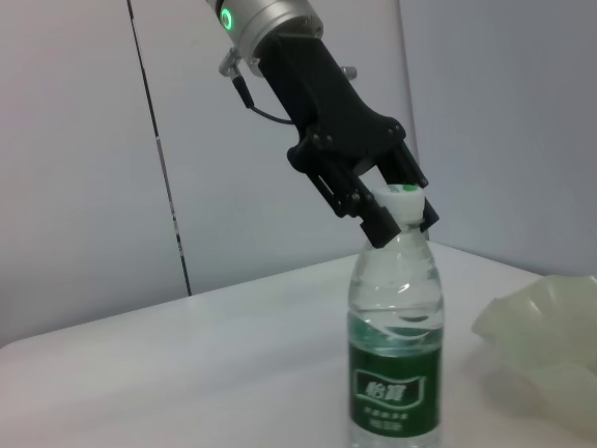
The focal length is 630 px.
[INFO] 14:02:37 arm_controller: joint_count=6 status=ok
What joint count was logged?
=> 6 joints
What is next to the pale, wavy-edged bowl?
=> A clear plastic bottle with a green label is next to it.
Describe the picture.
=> A robot arm with a black gripper reaches down to the white cap of a clear bottle with a green label, on a white surface beside a pale, wavy-edged bowl.
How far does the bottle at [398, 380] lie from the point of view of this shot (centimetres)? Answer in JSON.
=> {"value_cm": 37.8}
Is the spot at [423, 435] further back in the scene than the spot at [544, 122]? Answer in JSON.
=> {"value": false}
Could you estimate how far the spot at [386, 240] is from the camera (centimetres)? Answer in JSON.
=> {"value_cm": 37.7}
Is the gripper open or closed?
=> The gripper is partly open, with its fingers on either side of a white cap.
